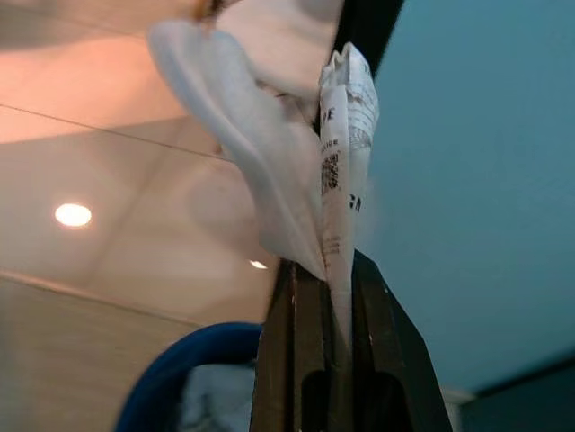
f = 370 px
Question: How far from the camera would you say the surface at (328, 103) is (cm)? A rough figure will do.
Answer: The depth is 10 cm.

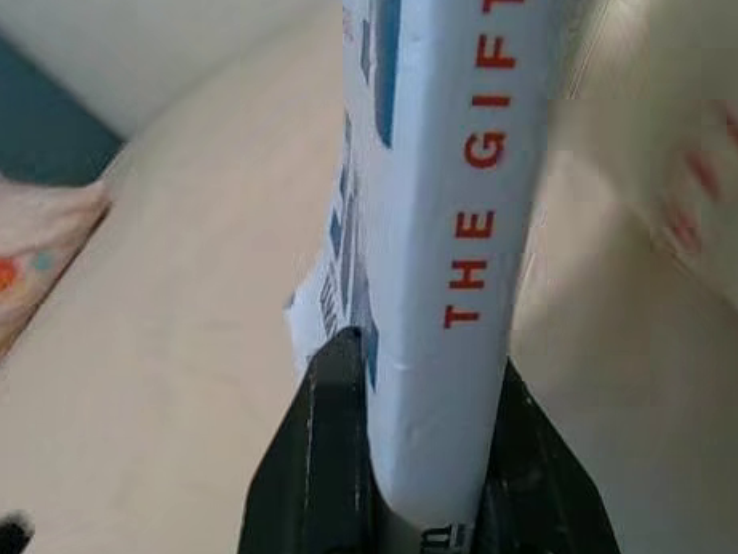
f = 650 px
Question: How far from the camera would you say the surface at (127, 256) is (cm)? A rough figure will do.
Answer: The depth is 80 cm.

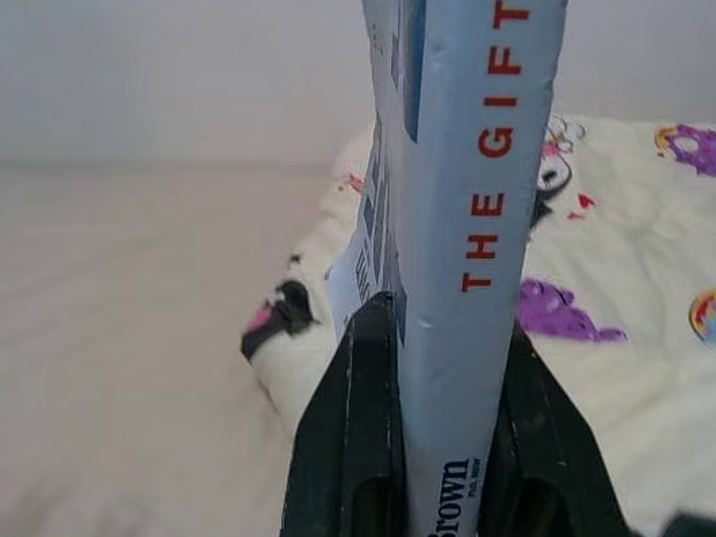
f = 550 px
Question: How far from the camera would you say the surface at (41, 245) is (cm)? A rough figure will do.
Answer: The depth is 80 cm.

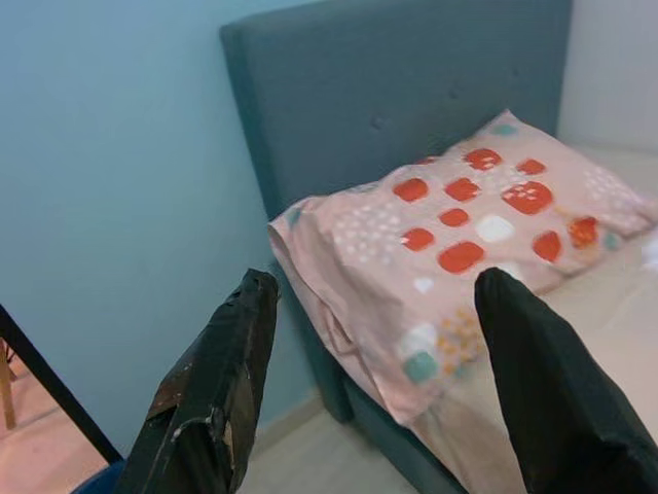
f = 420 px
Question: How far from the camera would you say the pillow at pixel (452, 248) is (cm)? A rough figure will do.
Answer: The depth is 65 cm.

